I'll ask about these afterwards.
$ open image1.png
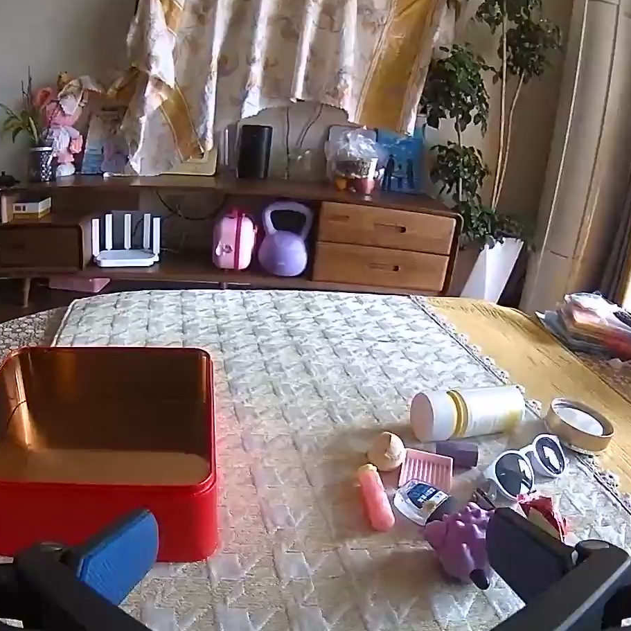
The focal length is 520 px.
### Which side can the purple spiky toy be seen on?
right

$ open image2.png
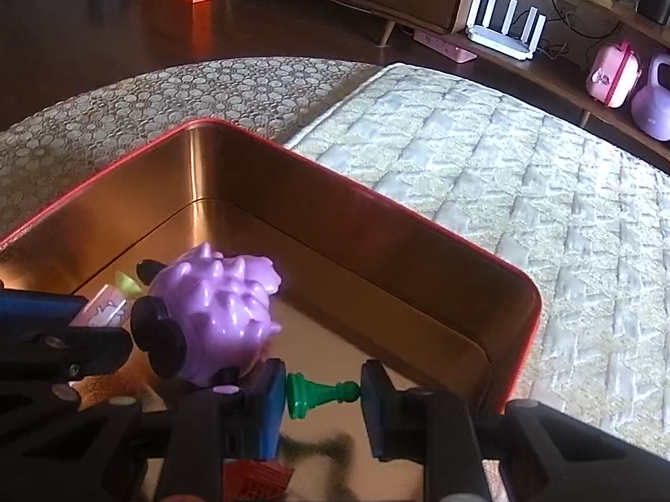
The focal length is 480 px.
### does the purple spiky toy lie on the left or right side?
left

